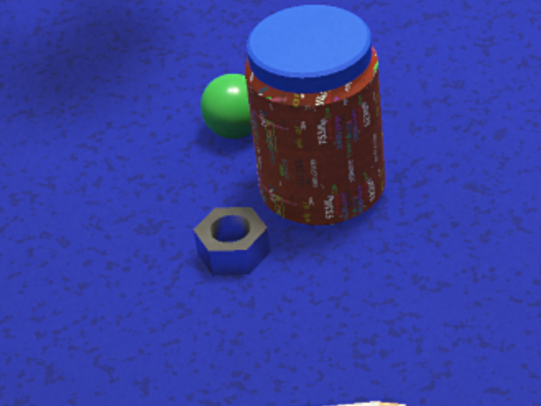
### Please tell me the depth of the spot at pixel (235, 87) as seen from the camera.
Approximately 40.2 inches.

### Does the jar at (316, 114) fall at a range of less than 20 inches from the camera? Write 1 for yes and 0 for no.
0

### So how far away from us is the ball at (227, 107) in this picture?
Approximately 40.1 inches.

### The spot at pixel (278, 83) is how far from the camera?
Approximately 35.7 inches.

### What depth would a depth sensor at the camera report for the nut at (232, 252)?
Approximately 36.8 inches.

### How far is it from the ball at (227, 107) over to the jar at (316, 114)?
Approximately 4.8 inches.

### how far apart the nut at (232, 252) and the spot at pixel (227, 217)
Approximately 1.3 inches.

